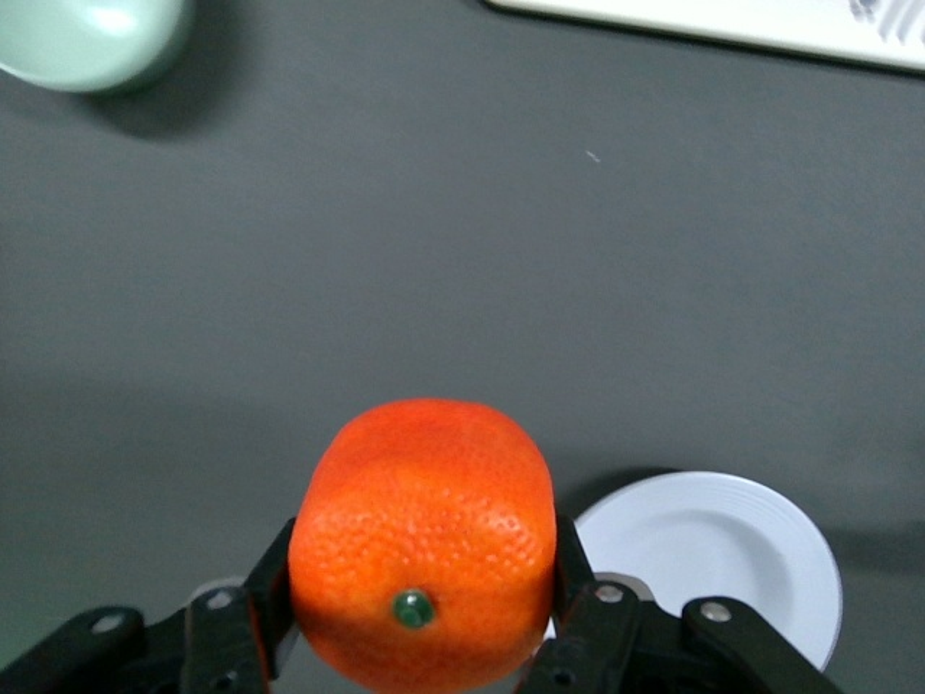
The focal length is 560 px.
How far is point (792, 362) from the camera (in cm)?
40.3
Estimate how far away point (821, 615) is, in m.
0.411
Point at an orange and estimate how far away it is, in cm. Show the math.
Location: (422, 548)
Endpoints: (289, 546), (554, 546)
Apparent size = 554 - 289 = 265 px
Real size ≈ 6.3 cm
Depth = focal length × real size / apparent size = 560 × 6.3 / 265 = 13.3 cm
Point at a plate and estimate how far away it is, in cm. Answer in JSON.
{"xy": [695, 534], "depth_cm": 41.8}
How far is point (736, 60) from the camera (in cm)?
37.1
